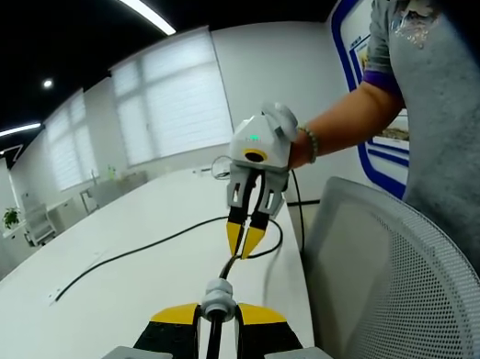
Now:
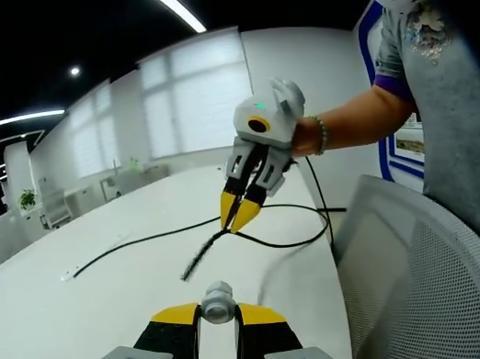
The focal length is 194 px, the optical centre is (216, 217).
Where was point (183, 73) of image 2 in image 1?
[155, 78]
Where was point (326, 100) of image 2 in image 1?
[300, 94]
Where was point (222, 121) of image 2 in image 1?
[196, 123]
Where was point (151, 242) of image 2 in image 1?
[127, 258]
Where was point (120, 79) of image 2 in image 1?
[92, 87]
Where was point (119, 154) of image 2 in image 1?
[96, 164]
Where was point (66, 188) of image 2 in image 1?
[48, 203]
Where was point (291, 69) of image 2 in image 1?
[262, 65]
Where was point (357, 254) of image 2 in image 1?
[328, 258]
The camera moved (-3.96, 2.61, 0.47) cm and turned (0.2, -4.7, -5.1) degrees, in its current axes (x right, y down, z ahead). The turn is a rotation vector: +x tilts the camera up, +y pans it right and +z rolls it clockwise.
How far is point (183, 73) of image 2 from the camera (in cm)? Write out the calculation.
Match in image 1: (155, 78)
Lens distortion: too large to triangulate
Depth by eye: about 224.6 cm
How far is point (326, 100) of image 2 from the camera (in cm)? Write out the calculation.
Match in image 1: (300, 94)
Lens distortion: too large to triangulate
Depth by eye: about 177.8 cm
